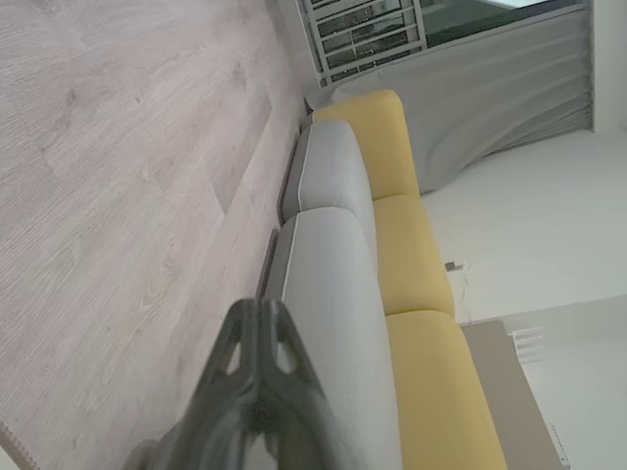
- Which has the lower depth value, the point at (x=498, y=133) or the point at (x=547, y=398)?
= point at (x=547, y=398)
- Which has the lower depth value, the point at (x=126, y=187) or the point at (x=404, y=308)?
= point at (x=126, y=187)
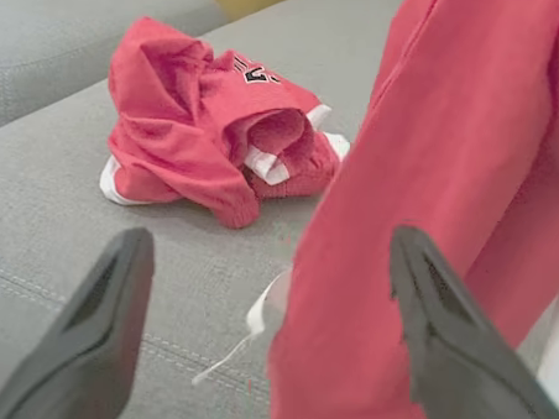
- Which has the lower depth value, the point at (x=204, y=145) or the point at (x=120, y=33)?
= point at (x=204, y=145)
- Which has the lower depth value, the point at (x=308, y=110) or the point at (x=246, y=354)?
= point at (x=246, y=354)
